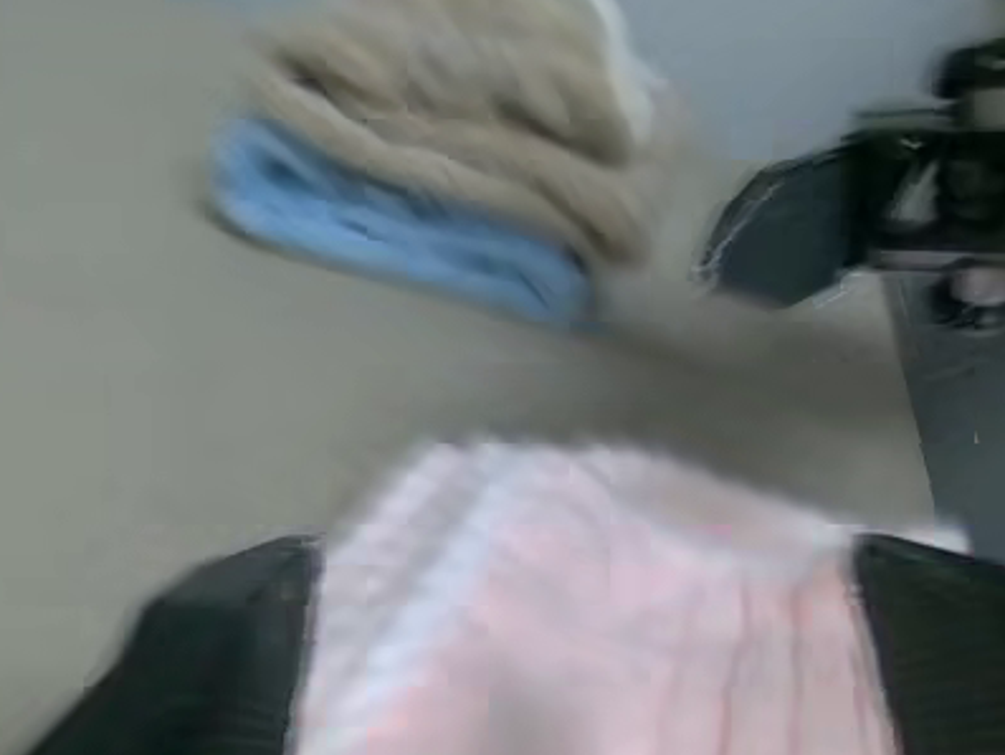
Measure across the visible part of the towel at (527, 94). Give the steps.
True size ≈ 14.7 cm
Edge pixels: (314, 10), (670, 150)
Size in pixels = √((670 - 314)² + (150 - 10)²) = 383 px
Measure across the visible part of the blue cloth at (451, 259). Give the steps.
True size ≈ 16.1 cm
Edge pixels: (212, 157), (589, 318)
Size in pixels = √((589 - 212)² + (318 - 157)²) = 410 px
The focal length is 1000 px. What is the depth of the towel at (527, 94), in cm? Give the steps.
Depth = focal length × true size / size in pixels = 1000 × 14.7 / 383 = 38.4 cm
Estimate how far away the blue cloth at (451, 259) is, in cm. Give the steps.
Depth = focal length × true size / size in pixels = 1000 × 16.1 / 410 = 39.3 cm
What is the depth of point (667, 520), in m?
0.248
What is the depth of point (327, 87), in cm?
36.7
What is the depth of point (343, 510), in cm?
26.1
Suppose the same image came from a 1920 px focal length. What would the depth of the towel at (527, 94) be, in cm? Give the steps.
Depth = focal length × true size / size in pixels = 1920 × 14.7 / 383 = 73.7 cm
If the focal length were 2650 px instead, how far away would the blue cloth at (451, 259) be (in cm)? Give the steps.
Depth = focal length × true size / size in pixels = 2650 × 16.1 / 410 = 104.1 cm
